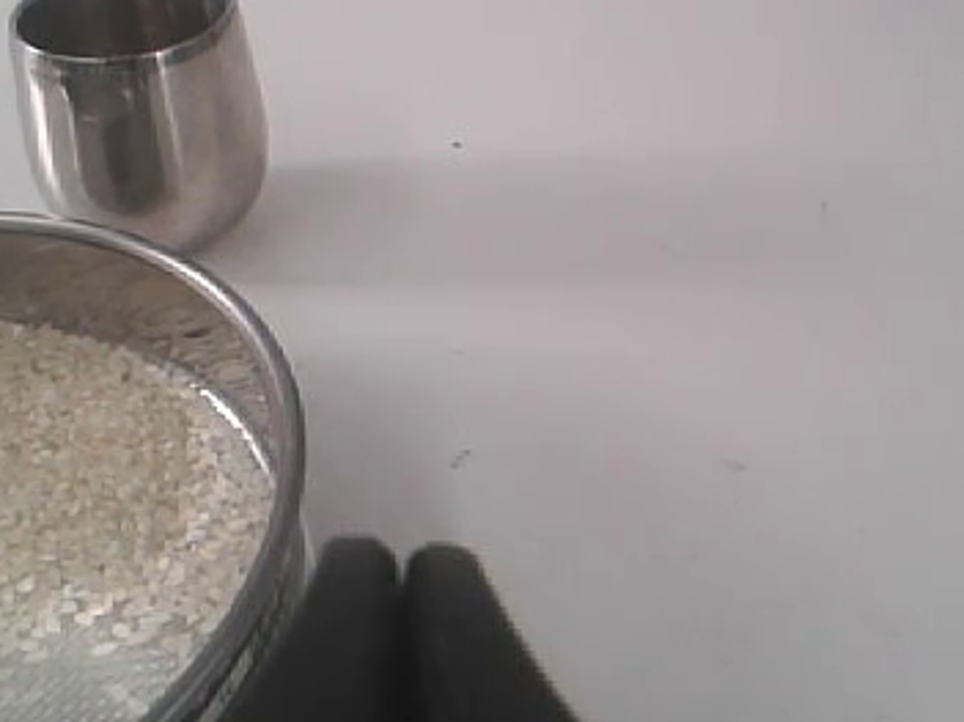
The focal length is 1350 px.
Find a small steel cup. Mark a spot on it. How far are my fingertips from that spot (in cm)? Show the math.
Where the fingertips would meet: at (394, 644), depth ≈ 12.0 cm
Small steel cup: at (144, 94), depth ≈ 39.2 cm
Forward = object depth - fingertip depth = 39.2 - 12.0 = 27.2 cm
Right of the fingertips ≈ -7.4 cm
Down from the fingertips ≈ -8.7 cm
Total distance = √(forward² + right² + down²) = √(27.2² + (-7.4)² + (-8.7)²) = 29.5 cm
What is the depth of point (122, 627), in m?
0.320
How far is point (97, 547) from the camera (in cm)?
33.9
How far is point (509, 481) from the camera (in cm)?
34.9
